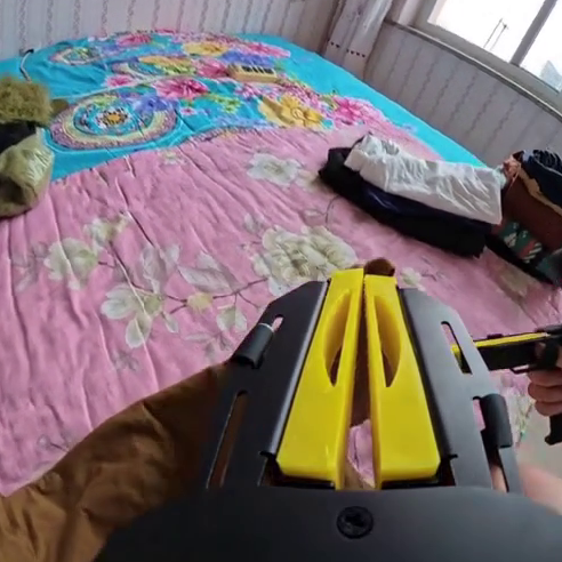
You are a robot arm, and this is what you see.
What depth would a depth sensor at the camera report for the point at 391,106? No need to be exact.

~1.13 m.

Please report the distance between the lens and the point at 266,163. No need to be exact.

~0.66 m.

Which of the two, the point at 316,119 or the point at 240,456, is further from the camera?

The point at 316,119.

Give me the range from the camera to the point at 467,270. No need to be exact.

~0.57 m.

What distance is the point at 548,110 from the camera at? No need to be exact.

~1.00 m.

